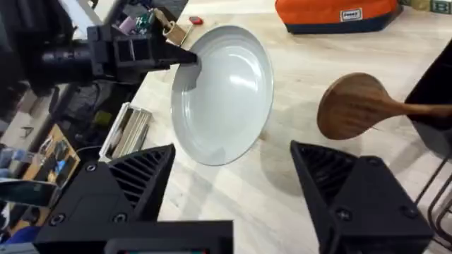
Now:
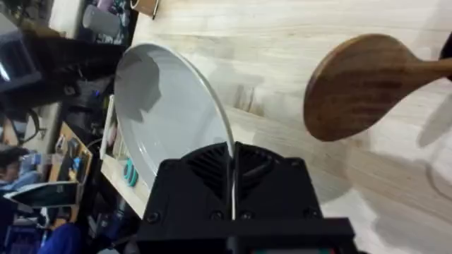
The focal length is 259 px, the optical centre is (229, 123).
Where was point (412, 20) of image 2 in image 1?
[390, 85]
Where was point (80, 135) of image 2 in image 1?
[70, 140]
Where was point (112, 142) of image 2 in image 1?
[114, 146]
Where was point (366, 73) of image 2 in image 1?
[358, 99]
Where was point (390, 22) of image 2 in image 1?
hidden
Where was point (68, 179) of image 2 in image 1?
[47, 180]
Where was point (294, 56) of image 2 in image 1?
[299, 97]
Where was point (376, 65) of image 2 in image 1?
[364, 95]
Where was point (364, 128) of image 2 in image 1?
[353, 136]
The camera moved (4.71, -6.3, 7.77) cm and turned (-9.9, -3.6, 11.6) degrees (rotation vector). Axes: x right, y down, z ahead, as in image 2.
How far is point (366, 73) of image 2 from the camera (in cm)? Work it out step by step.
Same point in image 1: (358, 99)
Lens distortion: small
Without the rotation = (358, 99) rotated by (9.9, 3.6, -11.6) degrees = (372, 22)
Disparity in y = 22 - 73 = -51 px
Pixels from centre = 22 - 123 = -101 px
Depth = (focal length * move down - pixels from centre * move ahead) / disparity = (259 * (-6.3) - (-101) * 7.77) / (-51) = (-1631.7 - (-784.77)) / (-51) = -846.93 / (-51) = 16.6 cm
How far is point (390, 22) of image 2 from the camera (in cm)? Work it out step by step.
Same point in image 1: hidden, so can't triangulate
Estimated depth: about 33.2 cm
